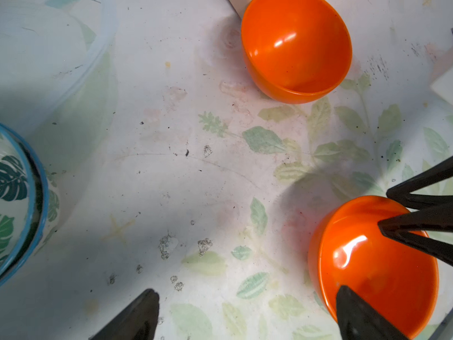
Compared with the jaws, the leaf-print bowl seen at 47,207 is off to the left.
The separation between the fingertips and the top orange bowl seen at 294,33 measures 24.0 centimetres.
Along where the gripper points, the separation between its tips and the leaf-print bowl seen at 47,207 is 4.4 centimetres.
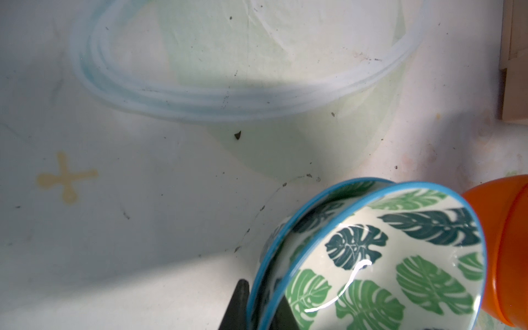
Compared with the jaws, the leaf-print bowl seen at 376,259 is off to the right.
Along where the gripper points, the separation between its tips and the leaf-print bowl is 2.4 centimetres.
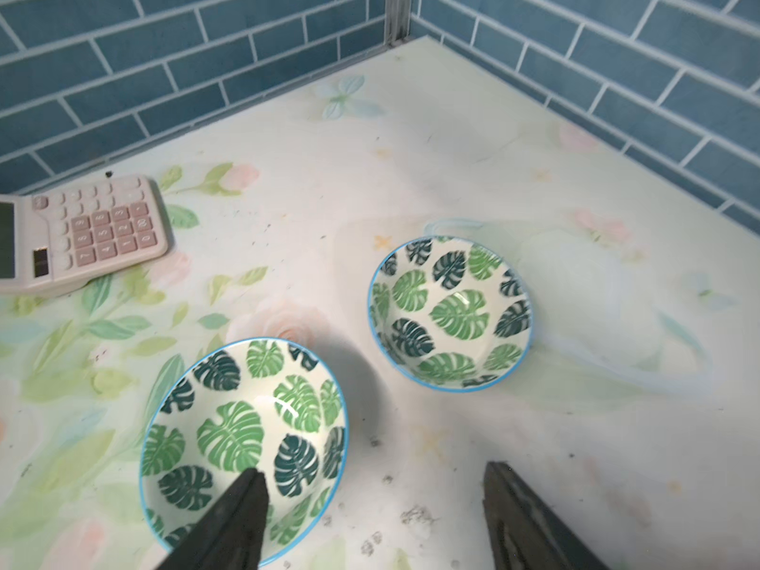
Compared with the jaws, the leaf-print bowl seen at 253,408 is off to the left.
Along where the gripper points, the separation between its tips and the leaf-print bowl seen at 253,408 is 12.2 centimetres.
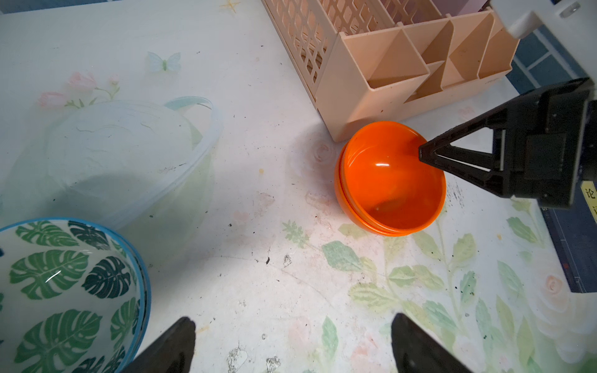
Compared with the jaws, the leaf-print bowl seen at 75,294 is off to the left.
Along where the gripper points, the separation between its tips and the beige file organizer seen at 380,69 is 22.9 centimetres.
